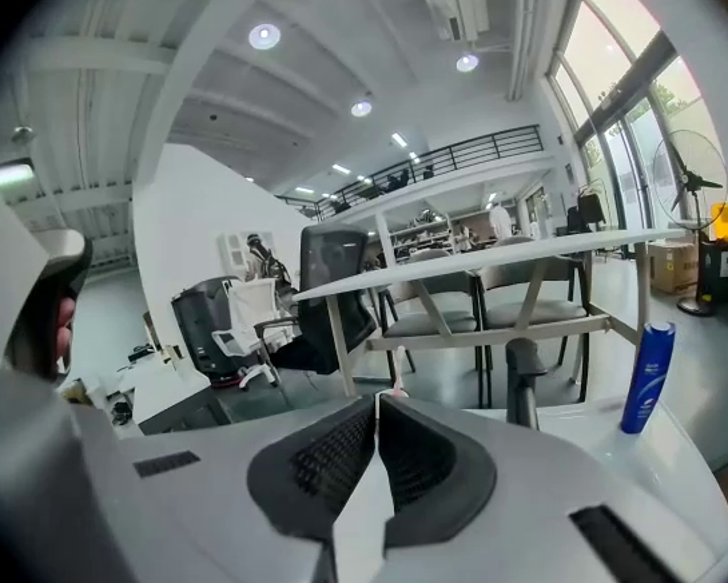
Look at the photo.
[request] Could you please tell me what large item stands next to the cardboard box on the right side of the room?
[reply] A black standing fan is next to the cardboard box.
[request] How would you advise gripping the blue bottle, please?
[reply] Close the gripper gently around the sides of its body, keeping it upright and not squeezing too hard.
[request] camera distance: the spot at column 202, row 215 less than the spot at column 394, row 257?
[reply] Yes.
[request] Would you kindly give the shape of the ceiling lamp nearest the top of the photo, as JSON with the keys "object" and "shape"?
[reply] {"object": "ceiling lamp", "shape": "round"}
[request] Is it the spot at column 278, row 245 or the spot located at column 525, row 383 that's farther from the camera? Use a full sentence.
[reply] Checking the spot at column 278, row 245 against the spot located at column 525, row 383, the farther from the camera turns out to be the spot at column 278, row 245.
[request] At what distance from the camera does the spot at column 470, row 393 appear? Use a full sentence.
[reply] The z-distance from the camera to the spot at column 470, row 393 is 0.91 m.
